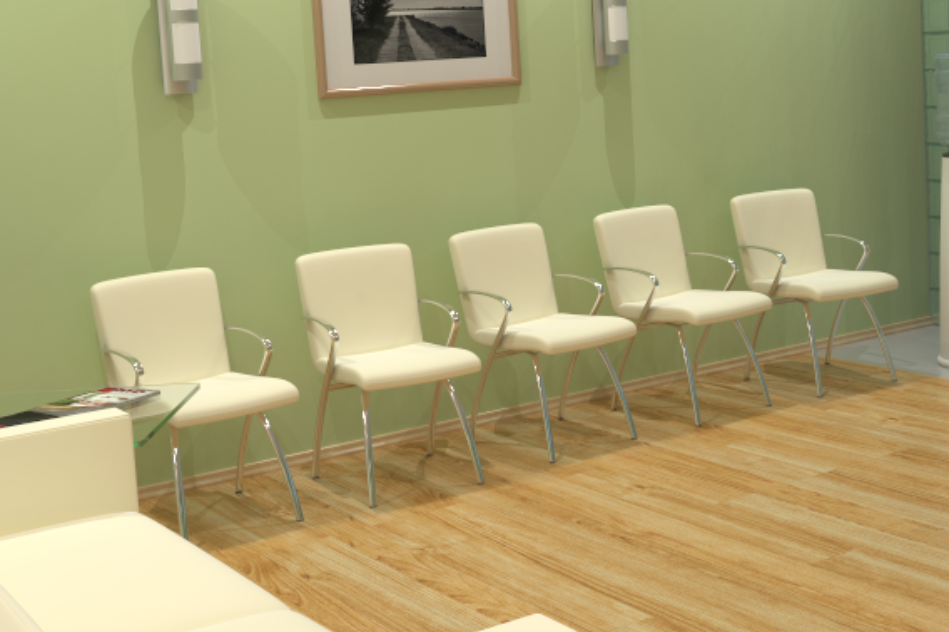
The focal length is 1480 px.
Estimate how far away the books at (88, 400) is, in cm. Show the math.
Edge pixels: (32, 407), (159, 397)
True size ≈ 39.5 cm
Size in pixels = √((159 - 32)² + (407 - 397)²) = 127 px
Distance = focal length × true size / size in pixels = 1480 × 39.5 / 127 = 460.3 cm
